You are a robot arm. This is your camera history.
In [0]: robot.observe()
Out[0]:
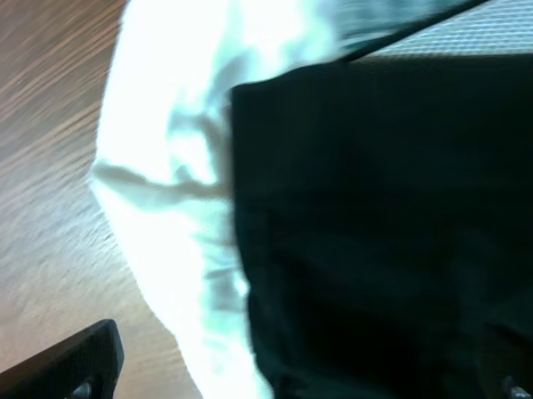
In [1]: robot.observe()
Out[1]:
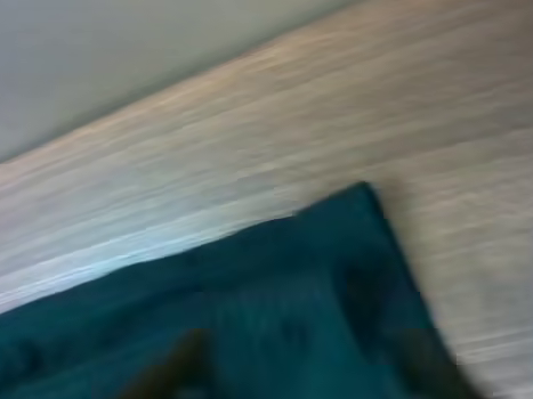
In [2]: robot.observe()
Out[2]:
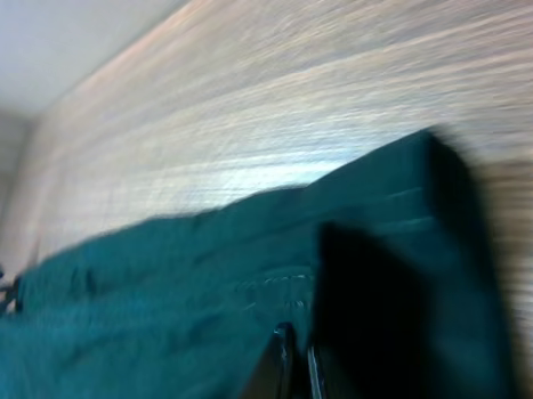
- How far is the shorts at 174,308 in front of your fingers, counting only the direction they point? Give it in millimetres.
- 68 mm
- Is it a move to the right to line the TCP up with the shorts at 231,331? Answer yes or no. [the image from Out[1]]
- no
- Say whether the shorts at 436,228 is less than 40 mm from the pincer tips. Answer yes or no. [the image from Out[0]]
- no
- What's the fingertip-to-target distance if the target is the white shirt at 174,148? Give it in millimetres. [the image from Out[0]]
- 83 mm
